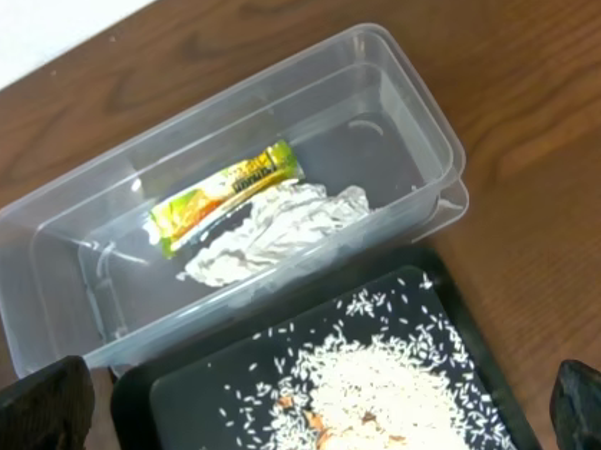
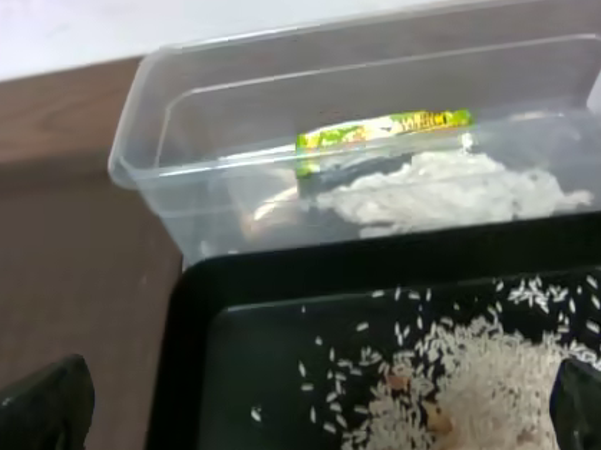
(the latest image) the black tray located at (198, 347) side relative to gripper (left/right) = Left.
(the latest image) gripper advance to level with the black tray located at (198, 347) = 0.142m.
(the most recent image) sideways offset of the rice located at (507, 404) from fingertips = 0.093m right.
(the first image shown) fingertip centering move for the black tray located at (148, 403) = 0.137m left, 0.215m down.
